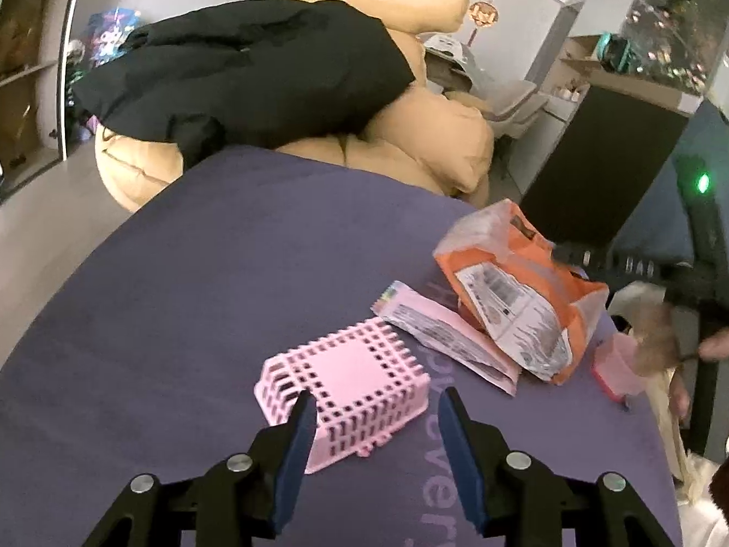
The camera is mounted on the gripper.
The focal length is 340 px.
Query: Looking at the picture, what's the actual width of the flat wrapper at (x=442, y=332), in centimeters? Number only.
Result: 2.8
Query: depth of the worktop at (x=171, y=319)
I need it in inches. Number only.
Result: 7.3
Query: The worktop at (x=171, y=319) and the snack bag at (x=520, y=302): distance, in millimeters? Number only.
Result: 249
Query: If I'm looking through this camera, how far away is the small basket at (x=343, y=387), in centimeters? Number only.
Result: 15.2
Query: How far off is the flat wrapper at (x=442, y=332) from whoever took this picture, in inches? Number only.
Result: 9.0
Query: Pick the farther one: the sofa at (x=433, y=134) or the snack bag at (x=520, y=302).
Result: sofa
